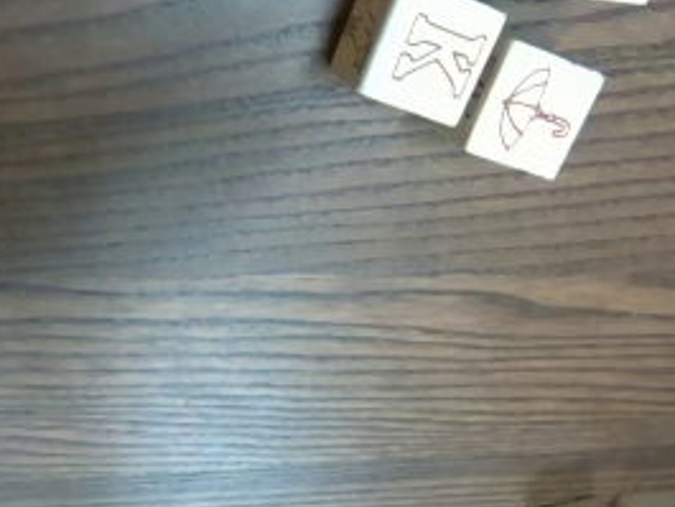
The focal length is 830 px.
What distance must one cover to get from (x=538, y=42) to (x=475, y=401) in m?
0.12

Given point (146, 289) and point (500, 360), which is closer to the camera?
point (146, 289)

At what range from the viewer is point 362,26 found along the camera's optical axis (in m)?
0.21

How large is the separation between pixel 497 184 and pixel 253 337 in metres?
0.09

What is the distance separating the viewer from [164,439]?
0.872 ft

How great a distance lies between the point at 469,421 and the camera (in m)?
0.30

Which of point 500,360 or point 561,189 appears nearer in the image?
point 561,189

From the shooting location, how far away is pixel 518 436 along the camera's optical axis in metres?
0.30

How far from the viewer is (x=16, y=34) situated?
0.677ft

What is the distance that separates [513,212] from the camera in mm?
266

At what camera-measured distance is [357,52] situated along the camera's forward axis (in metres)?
0.21

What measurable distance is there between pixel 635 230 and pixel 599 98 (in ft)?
0.16

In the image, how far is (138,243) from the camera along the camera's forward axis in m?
0.24

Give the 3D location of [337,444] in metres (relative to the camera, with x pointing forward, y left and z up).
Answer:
(0.285, 0.000, -0.066)

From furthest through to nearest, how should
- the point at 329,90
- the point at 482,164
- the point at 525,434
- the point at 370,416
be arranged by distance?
1. the point at 525,434
2. the point at 370,416
3. the point at 482,164
4. the point at 329,90

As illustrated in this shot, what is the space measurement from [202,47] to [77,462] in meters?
0.14

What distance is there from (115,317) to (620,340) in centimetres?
17.5

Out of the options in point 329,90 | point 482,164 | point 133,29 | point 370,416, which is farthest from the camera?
point 370,416

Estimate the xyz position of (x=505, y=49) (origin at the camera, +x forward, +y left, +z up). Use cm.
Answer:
(21.3, -4.1, 5.1)

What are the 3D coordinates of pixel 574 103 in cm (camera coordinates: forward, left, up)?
(22.2, -6.1, 3.9)

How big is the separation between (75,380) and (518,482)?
0.557ft

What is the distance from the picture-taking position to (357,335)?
0.883ft

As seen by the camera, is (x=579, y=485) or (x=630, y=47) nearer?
(x=630, y=47)
